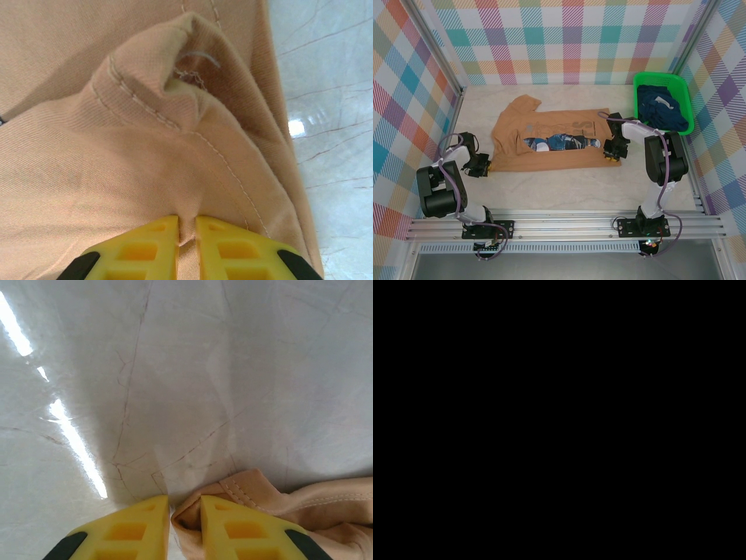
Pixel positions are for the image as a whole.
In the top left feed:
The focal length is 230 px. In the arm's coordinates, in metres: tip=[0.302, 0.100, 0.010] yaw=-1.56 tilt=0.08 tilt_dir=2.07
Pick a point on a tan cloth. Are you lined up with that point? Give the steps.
Tan cloth: pixel (146, 146)
Spot straight below the gripper: (187, 227)
Error right in the picture ≈ -0.012 m
Error up in the picture ≈ 0.042 m
Picture right, in the arm's axes = (cos(yaw), sin(yaw)) = (cos(-1.56), sin(-1.56)) = (0.011, -1.000)
Picture up, in the arm's axes = (-sin(yaw), cos(yaw)) = (1.000, 0.011)
Move = error right × picture right + error up × picture up = -0.012 × (0.011, -1.000) + 0.042 × (1.000, 0.011) = (0.042, 0.012) m
Target = tip + move = (0.302, 0.100) + (0.042, 0.012) = (0.344, 0.112) m
Distance to move = √(0.042² + 0.012²) = 0.044 m
Lined up (within 0.02 m)? 0.044 ≥ 0.02, so no
